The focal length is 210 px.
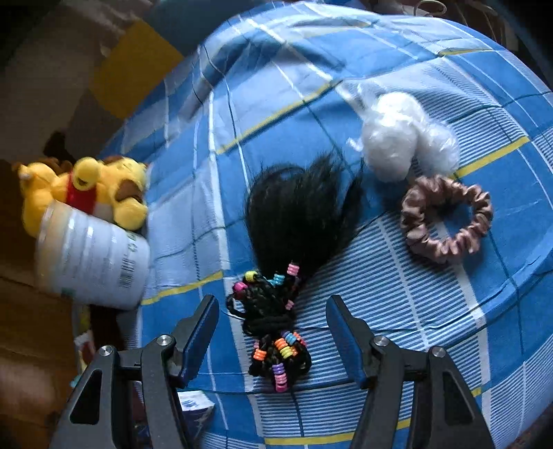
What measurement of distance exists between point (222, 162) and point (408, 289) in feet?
0.752

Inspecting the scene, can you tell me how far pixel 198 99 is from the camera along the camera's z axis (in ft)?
1.220

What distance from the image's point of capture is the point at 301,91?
0.680 feet

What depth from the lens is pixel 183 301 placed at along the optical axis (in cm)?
20.7

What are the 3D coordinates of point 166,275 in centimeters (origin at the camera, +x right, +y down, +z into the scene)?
(-12.6, 4.1, 23.1)

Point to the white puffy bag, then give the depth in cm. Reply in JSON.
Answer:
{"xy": [401, 145], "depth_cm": 10.4}

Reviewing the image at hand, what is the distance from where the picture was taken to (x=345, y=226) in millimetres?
148

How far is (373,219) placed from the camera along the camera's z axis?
13.8 cm

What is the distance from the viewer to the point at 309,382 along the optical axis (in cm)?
12.2

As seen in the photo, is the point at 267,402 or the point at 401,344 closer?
the point at 401,344

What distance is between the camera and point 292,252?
0.136 meters

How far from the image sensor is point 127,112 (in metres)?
0.608

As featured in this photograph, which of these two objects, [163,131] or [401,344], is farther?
[163,131]

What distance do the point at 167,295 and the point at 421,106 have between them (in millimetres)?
335

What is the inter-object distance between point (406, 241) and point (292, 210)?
3.00 inches

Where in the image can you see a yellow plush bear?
[86,190]

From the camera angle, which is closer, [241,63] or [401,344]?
[401,344]

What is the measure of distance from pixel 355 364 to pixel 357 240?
0.090 meters

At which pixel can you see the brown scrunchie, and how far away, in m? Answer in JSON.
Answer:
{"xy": [446, 219], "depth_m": 0.109}

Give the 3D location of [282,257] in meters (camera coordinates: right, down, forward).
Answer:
(0.007, 0.011, 0.137)
